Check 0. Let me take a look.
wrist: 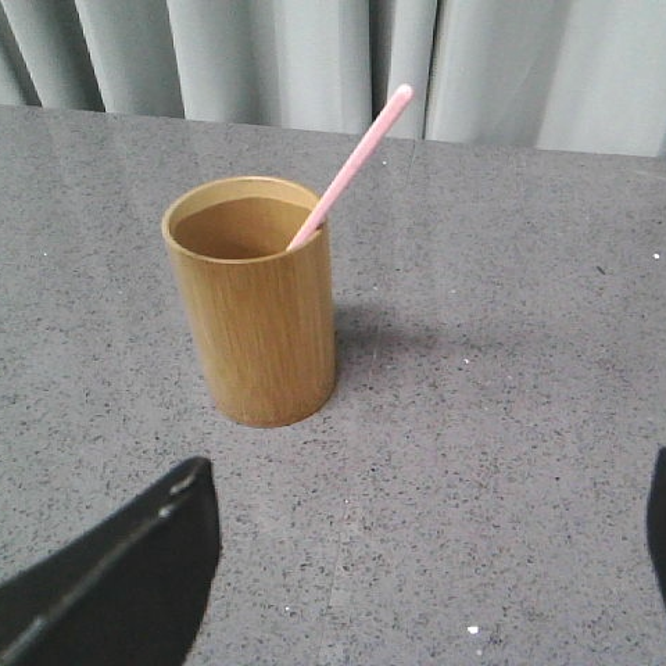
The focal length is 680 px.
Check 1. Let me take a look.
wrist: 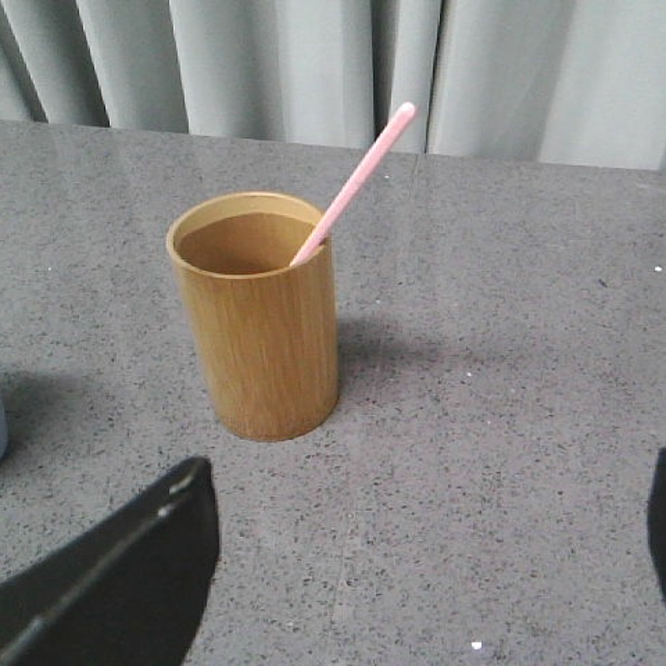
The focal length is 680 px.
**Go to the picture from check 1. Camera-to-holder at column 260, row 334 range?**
353 mm

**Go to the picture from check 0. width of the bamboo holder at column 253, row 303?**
77 mm

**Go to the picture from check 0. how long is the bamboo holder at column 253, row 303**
148 mm

